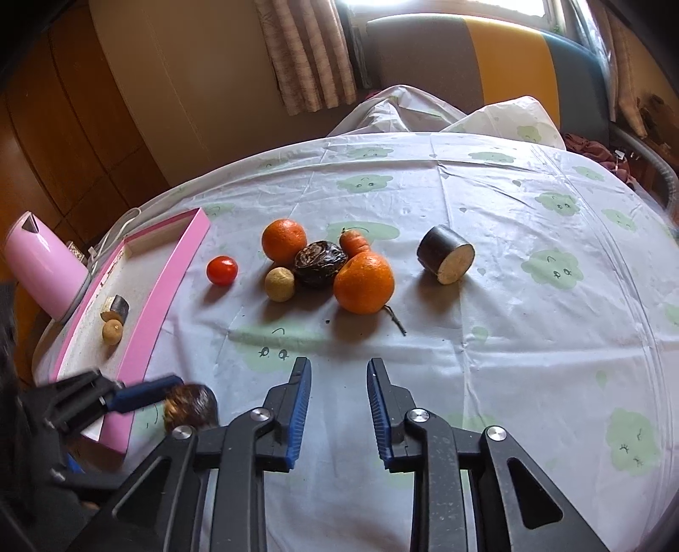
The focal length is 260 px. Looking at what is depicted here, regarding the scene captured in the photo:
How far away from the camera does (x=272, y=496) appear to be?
108 mm

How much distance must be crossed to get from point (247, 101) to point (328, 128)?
44.4 cm

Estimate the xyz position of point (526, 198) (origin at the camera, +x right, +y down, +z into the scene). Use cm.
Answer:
(20.5, -10.6, 21.5)

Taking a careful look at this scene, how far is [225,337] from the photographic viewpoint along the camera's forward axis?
18.8 cm

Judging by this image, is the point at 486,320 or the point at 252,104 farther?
the point at 252,104

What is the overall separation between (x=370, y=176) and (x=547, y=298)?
0.24 m

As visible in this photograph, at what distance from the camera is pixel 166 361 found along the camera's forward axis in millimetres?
184

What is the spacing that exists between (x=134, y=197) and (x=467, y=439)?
1799 millimetres

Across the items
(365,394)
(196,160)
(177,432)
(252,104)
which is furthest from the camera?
(196,160)

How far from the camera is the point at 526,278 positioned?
16.0cm

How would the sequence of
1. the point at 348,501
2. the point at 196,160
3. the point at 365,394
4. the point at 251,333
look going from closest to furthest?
1. the point at 348,501
2. the point at 365,394
3. the point at 251,333
4. the point at 196,160

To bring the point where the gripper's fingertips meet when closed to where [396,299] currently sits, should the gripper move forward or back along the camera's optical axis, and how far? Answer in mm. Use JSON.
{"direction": "forward", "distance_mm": 47}

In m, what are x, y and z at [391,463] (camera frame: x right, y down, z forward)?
(0.016, 0.049, 0.065)

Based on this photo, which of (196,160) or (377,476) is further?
(196,160)

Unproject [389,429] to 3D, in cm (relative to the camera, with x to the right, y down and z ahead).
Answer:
(1.6, 4.1, 7.3)

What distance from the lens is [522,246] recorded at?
0.587 feet

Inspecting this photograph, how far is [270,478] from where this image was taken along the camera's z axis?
0.378ft

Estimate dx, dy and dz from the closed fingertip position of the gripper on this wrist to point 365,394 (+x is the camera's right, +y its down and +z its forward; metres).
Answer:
(0.014, 0.018, 0.009)

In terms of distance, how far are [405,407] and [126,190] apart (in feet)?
5.76

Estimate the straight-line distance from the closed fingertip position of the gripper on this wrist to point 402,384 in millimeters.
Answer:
38

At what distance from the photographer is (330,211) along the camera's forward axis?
0.870 feet

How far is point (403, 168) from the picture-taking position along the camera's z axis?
29.1 centimetres

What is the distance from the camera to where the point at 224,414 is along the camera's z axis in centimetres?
14.6

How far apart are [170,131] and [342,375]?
1.75 meters

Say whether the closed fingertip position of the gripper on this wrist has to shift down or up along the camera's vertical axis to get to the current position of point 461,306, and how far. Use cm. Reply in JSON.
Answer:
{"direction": "up", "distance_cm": 3.0}

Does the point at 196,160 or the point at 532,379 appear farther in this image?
the point at 196,160

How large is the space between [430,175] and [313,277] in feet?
0.66
